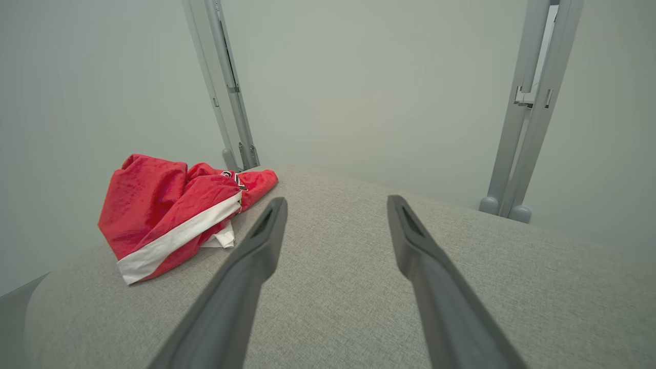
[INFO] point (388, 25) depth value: 24.1 inches
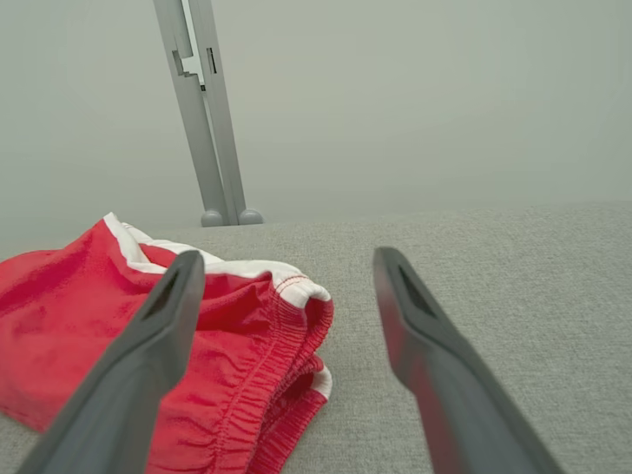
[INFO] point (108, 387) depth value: 2.7 inches
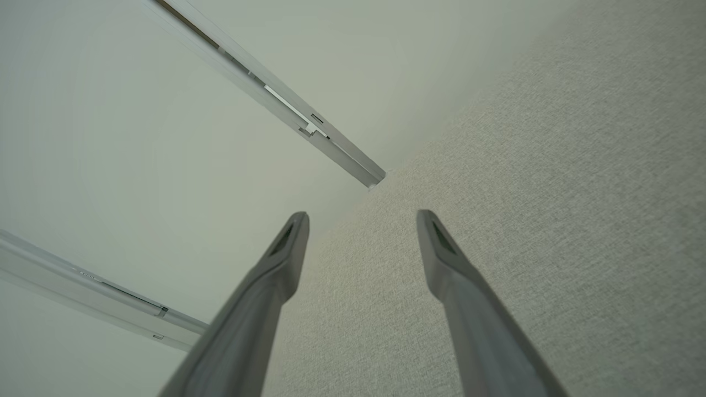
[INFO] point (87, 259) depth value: 38.8 inches
